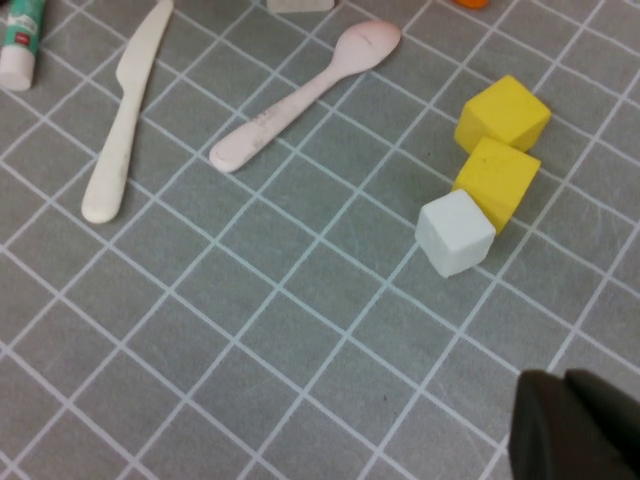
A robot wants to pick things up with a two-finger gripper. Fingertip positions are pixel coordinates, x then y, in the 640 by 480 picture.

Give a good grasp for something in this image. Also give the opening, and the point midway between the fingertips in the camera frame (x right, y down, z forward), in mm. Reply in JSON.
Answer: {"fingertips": [[400, 267], [492, 207]], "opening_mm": 68, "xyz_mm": [76, -10, 357]}

